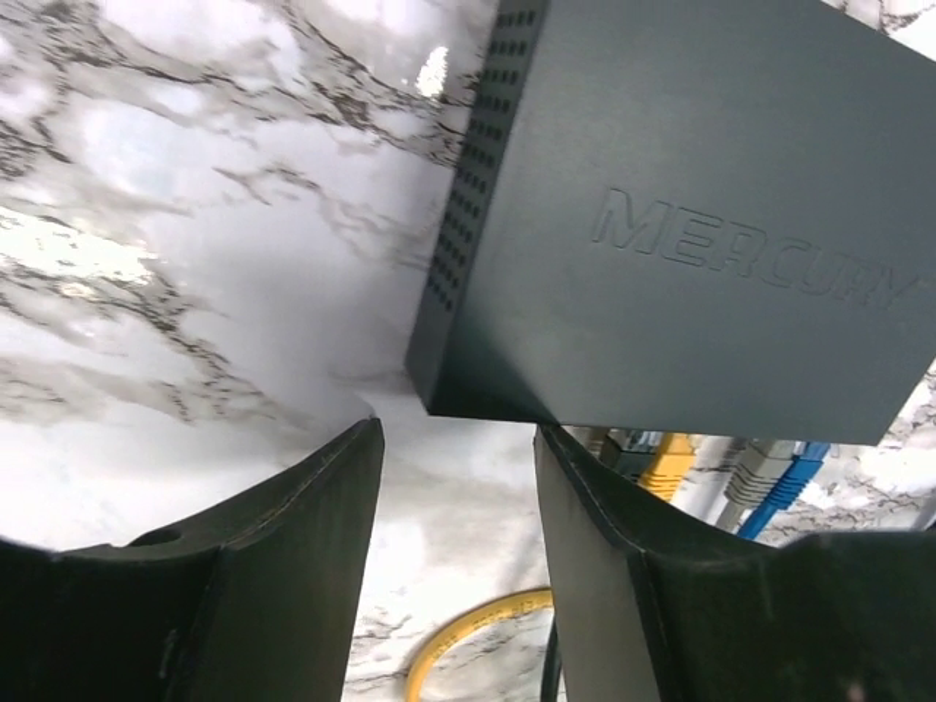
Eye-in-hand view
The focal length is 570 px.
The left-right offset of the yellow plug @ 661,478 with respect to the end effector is 2.5 in right.
